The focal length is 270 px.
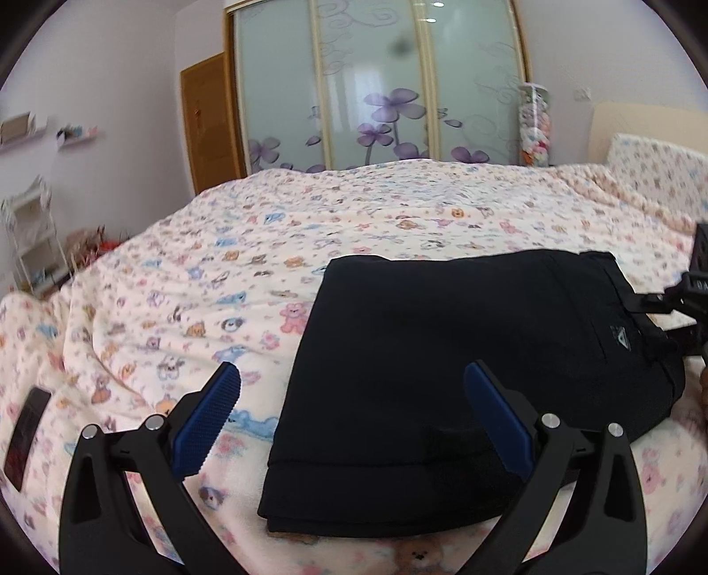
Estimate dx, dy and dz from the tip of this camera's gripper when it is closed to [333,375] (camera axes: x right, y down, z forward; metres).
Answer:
(-0.013, 0.023, 0.047)

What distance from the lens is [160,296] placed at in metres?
0.339

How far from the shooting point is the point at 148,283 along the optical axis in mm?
367

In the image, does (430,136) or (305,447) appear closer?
(305,447)

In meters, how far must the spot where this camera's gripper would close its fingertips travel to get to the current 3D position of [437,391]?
0.069

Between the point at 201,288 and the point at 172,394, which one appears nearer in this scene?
the point at 172,394

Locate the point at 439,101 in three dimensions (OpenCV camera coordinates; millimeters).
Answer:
(676, -1477, 1686)

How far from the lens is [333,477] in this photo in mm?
113

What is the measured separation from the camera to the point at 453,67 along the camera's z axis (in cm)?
150.1

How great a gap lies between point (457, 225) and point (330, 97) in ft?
6.410

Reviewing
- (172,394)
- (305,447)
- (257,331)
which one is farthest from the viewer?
(257,331)

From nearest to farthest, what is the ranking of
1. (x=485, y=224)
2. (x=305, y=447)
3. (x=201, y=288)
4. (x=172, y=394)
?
(x=305, y=447), (x=172, y=394), (x=201, y=288), (x=485, y=224)

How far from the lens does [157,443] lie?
0.165ft

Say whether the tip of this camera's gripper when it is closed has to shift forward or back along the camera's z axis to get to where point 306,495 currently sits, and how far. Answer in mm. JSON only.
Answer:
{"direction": "back", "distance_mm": 26}

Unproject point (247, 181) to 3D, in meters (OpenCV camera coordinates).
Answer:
(-0.397, -0.407, 0.911)

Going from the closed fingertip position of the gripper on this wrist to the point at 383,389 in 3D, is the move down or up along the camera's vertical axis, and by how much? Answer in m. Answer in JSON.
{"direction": "down", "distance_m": 0.029}

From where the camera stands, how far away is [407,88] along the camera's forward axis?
5.447 feet

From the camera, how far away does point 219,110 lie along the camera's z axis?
2234 mm

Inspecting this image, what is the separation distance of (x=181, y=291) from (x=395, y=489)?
0.388 m

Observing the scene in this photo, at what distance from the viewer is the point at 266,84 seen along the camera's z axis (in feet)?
5.605

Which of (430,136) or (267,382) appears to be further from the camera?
(430,136)

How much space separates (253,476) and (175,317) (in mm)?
255

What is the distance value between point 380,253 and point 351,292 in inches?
5.90

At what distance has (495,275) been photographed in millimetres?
244

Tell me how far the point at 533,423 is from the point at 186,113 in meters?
3.675

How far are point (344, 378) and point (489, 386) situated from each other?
107 millimetres

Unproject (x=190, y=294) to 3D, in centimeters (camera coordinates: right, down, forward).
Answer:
(-23.8, 0.7, 34.8)
